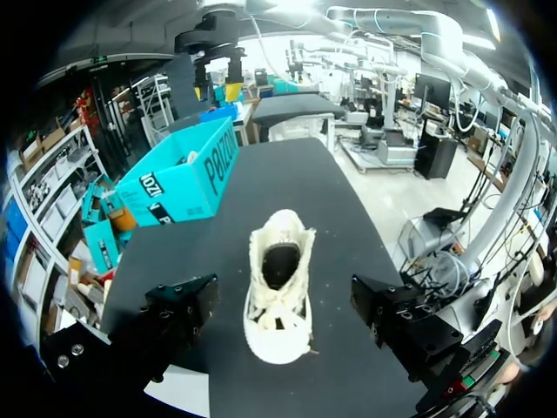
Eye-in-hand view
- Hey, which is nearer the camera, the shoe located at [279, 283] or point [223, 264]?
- The shoe located at [279, 283].
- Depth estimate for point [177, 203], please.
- 39.9 cm.
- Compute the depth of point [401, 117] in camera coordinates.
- 339.0 cm.
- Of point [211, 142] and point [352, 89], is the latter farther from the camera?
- Yes.
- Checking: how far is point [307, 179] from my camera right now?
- 51.6 cm.
